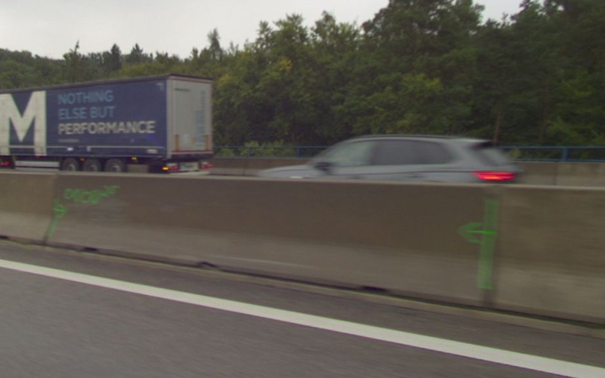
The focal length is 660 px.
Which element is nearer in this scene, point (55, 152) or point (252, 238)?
point (252, 238)

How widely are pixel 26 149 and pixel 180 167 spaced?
8.45 m

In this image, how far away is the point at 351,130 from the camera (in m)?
43.4

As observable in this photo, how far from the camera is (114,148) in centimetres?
2439

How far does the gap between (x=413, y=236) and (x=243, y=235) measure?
190cm

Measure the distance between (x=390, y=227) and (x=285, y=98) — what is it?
34618 mm

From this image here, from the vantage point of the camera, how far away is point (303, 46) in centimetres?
4244

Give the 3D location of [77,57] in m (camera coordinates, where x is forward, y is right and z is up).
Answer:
(60.16, -21.48, 12.19)

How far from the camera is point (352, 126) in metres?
45.1

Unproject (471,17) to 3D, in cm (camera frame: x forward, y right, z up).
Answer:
(4066, 967, 982)

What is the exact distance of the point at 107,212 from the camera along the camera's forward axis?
8.50 m

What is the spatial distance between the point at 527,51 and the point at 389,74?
7911mm

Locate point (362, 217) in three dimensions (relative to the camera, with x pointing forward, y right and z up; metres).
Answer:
(6.62, 0.55, -0.26)

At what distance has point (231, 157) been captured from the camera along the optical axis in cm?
2281

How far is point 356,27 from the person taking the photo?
147 ft

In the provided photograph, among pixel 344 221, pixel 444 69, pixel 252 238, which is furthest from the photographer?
pixel 444 69

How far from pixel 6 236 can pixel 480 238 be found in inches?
266

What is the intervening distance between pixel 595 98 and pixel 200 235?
37.4m

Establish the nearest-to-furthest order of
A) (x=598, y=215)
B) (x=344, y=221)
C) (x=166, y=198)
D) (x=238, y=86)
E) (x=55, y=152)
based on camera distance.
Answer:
(x=598, y=215), (x=344, y=221), (x=166, y=198), (x=238, y=86), (x=55, y=152)

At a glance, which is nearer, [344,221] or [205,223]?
[344,221]

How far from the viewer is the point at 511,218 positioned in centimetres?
595

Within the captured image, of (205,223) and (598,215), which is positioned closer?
(598,215)

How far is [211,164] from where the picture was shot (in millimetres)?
22638
